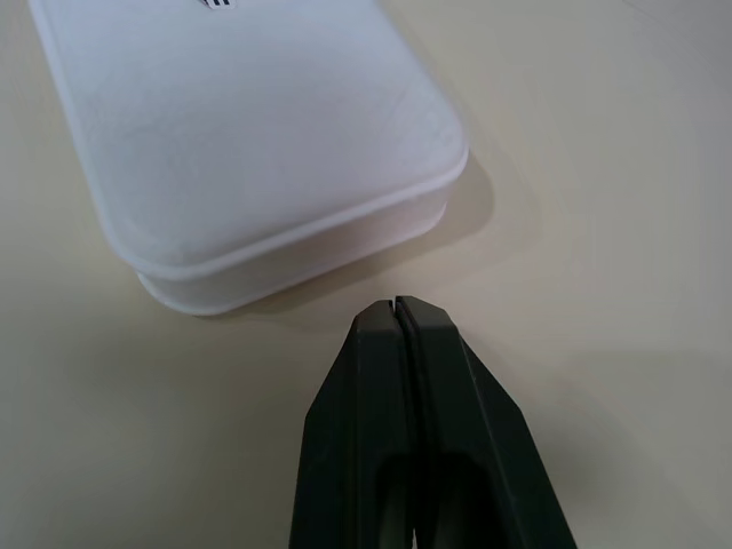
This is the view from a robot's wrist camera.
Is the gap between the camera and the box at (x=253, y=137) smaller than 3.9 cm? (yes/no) No
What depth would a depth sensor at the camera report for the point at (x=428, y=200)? Roughly 9.9 cm
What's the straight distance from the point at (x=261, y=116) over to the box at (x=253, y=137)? Roughly 0.6 cm
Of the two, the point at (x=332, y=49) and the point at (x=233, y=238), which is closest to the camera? The point at (x=233, y=238)
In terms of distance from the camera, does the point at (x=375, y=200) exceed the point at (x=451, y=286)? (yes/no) No
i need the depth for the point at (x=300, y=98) Roughly 9.7 cm
